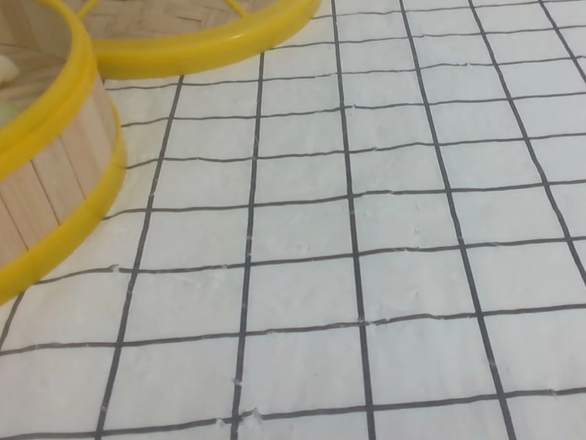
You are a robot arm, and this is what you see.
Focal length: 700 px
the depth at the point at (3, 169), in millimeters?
290
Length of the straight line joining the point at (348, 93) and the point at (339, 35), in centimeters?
7.3
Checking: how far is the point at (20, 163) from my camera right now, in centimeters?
29.5
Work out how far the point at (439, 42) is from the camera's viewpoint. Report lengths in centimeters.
44.7
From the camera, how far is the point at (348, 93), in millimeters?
412
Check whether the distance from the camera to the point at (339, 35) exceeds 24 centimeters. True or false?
True
